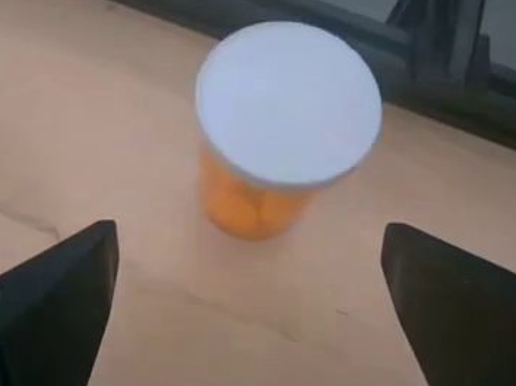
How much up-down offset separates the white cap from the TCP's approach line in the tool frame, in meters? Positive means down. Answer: -0.031
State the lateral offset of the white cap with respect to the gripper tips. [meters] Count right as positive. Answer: +0.009
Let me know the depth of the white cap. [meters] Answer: 0.113
